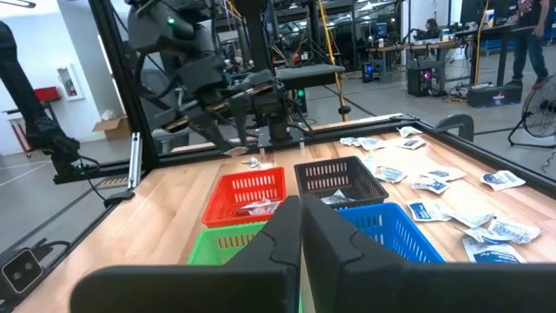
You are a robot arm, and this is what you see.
Input: which is deeper the surface at x=418, y=74 or the surface at x=391, y=77
Output: the surface at x=391, y=77
Input: Which is further into the scene, the surface at x=481, y=250 or the surface at x=509, y=111?
Output: the surface at x=509, y=111
Input: The surface at x=313, y=156 is how far from the camera?
Output: 68.7 cm
Input: Estimate depth: the surface at x=248, y=181.
Output: 49.7 cm
Input: What's the distance from my viewpoint to the surface at x=146, y=215?
Output: 53.2 cm
Input: I'd like to know the distance between the surface at x=391, y=77 and the surface at x=509, y=111.
Output: 172.5 cm
